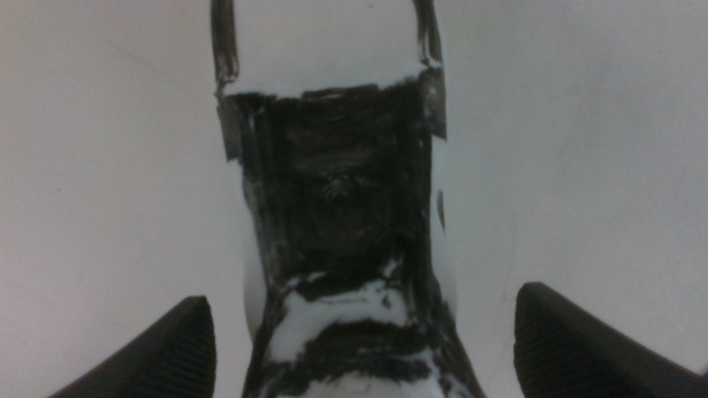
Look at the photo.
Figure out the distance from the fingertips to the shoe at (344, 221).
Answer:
That's about 4.1 centimetres.
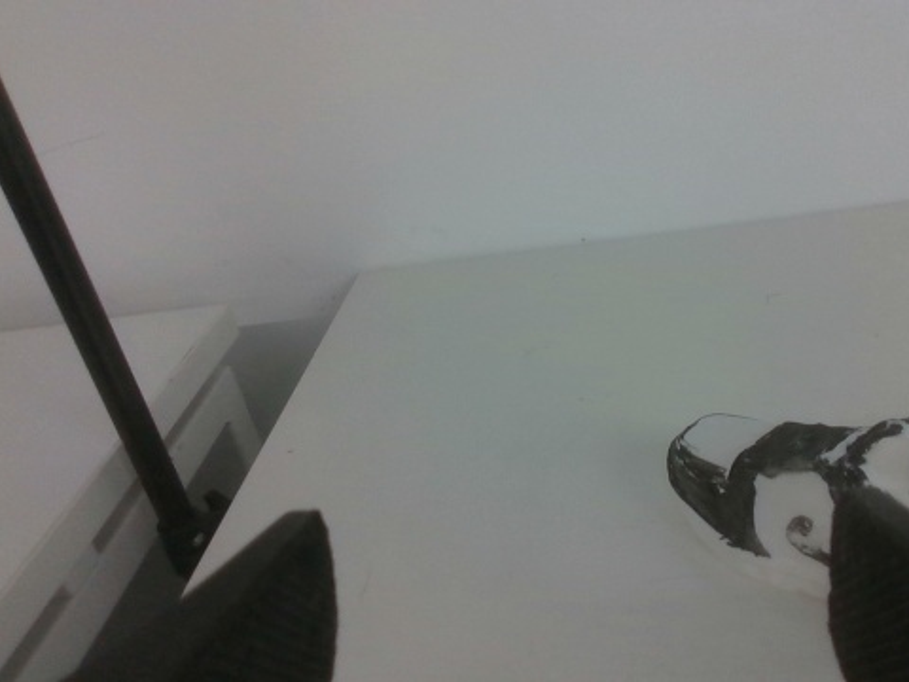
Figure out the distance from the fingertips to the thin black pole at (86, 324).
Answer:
That's about 40.2 centimetres.
